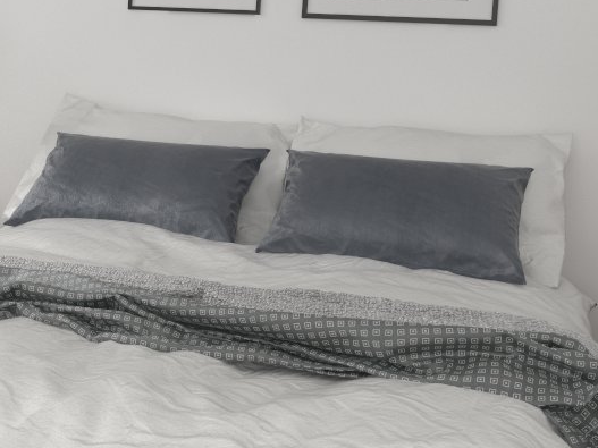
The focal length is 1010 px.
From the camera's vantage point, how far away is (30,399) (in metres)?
1.74

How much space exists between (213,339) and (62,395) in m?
0.41

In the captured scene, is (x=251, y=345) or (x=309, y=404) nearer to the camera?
(x=309, y=404)

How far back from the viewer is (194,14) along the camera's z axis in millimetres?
3904

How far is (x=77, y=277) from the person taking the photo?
2.24 metres

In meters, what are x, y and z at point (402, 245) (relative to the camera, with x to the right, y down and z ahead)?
(0.31, 0.06, 3.13)

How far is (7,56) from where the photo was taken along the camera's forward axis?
409 cm

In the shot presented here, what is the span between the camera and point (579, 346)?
1944 millimetres

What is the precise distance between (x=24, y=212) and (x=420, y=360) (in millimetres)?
1865

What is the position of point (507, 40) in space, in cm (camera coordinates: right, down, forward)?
(75, -67, 368)

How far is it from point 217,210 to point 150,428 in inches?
65.3

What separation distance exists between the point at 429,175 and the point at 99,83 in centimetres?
149

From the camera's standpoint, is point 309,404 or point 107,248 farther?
point 107,248

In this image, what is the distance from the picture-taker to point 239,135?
3684 mm

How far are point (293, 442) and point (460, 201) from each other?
5.49 feet

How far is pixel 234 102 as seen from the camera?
3.91 meters

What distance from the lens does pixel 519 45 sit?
3.67m

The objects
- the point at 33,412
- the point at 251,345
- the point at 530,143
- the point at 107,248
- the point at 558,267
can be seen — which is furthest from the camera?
the point at 530,143

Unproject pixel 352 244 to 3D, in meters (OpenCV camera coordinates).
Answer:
(0.16, 0.06, 3.16)

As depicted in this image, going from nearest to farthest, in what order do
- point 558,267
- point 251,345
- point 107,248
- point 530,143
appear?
point 251,345
point 107,248
point 558,267
point 530,143

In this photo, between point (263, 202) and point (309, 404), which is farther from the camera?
point (263, 202)

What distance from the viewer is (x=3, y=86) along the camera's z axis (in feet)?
13.5

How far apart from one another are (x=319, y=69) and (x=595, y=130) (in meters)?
1.02
